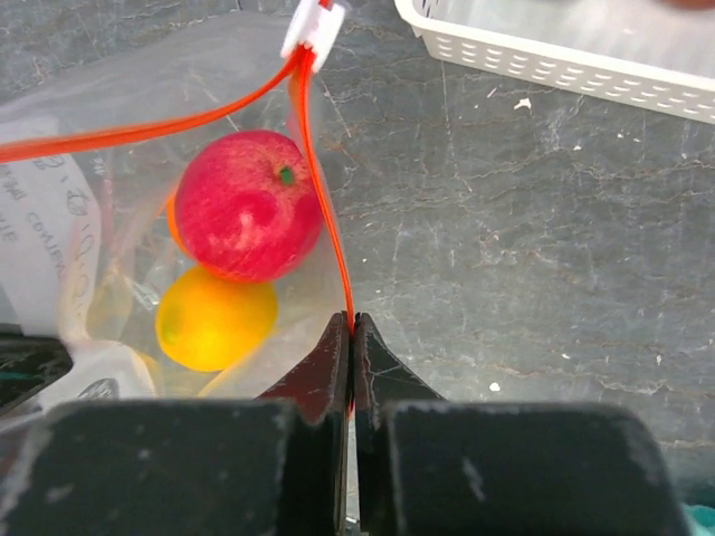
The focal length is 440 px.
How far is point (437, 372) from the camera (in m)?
0.333
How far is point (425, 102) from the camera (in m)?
0.306
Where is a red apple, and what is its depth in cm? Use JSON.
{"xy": [249, 217], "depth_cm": 20.6}
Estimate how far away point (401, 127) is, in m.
0.312
